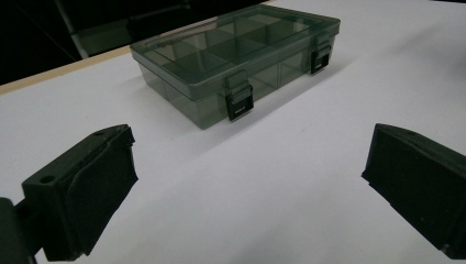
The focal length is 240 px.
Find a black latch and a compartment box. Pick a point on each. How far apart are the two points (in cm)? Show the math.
Black latch: pixel (239, 96), depth ≈ 20.4 cm
Compartment box: pixel (251, 56), depth ≈ 21.2 cm
Offset across the image ≈ 3.8 cm
Depth offset = 21.2 - 20.4 = 0.8 cm
Total distance = sqrt(offset across the image^2 + depth offset^2) = sqrt(3.8^2 + 0.8^2) = 3.9 cm
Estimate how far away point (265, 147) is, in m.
0.191
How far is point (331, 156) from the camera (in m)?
0.178
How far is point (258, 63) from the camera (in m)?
0.211
